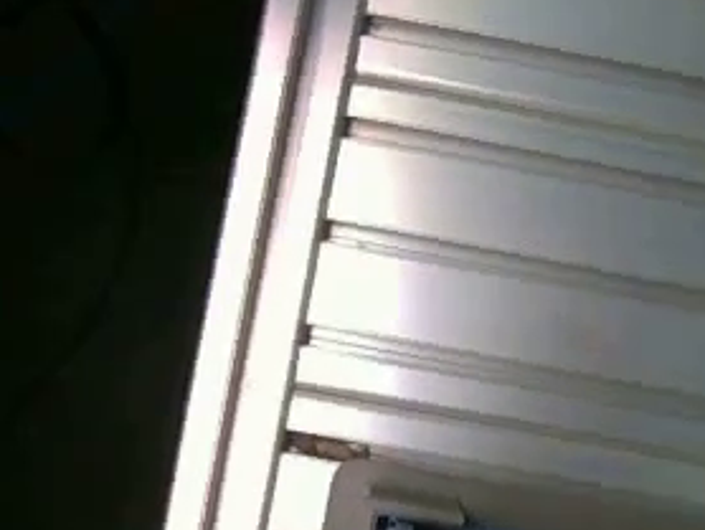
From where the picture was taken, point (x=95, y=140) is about 122.9 cm away.
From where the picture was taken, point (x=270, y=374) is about 37.1 cm away.
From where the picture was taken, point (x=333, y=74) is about 38.3 cm away.
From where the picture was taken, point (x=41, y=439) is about 118.3 cm away.
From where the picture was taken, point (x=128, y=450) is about 117.8 cm away.
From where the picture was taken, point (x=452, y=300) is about 37.1 cm away.
